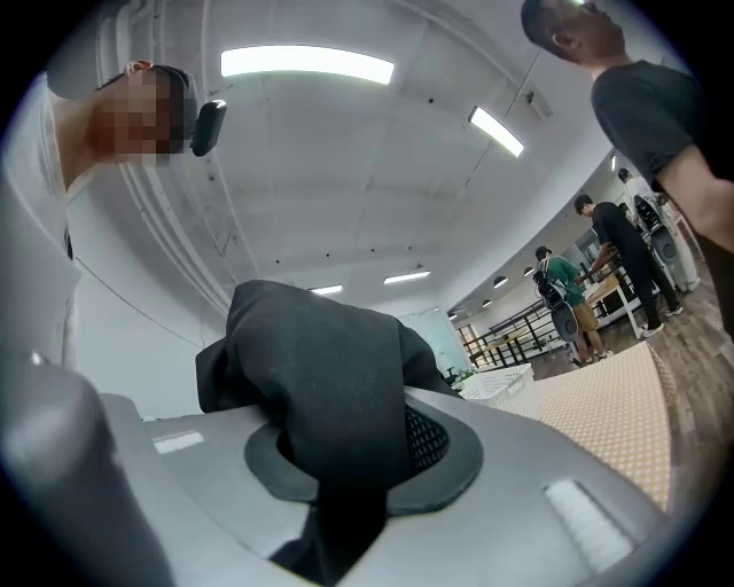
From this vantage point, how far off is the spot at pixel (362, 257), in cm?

385.2 cm.

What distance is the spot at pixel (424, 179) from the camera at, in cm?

263.0 cm.

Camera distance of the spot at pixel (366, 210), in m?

2.906 m.

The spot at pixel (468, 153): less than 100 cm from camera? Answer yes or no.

No.

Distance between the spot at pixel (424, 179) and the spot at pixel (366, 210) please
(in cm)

119.0 cm.

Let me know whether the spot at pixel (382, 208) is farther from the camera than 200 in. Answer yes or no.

No.

